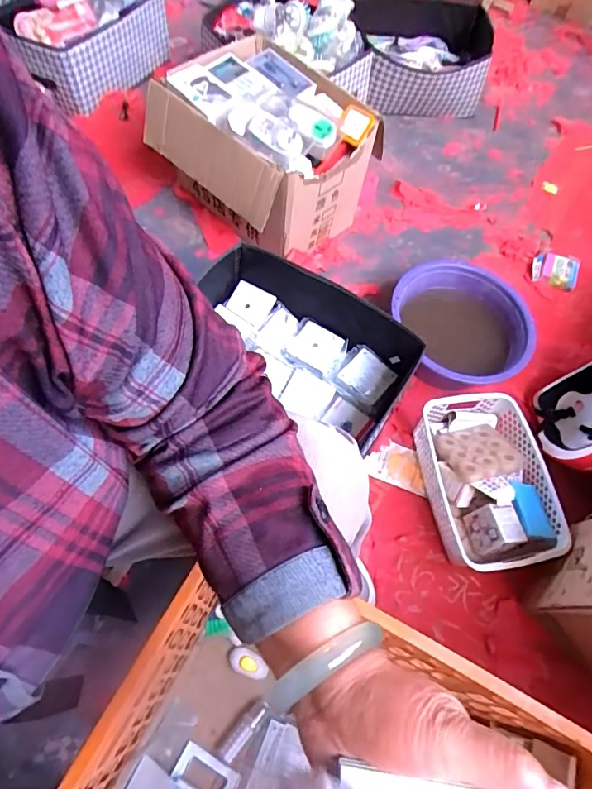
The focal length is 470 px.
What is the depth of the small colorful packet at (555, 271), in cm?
114.3
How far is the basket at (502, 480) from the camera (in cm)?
83.2
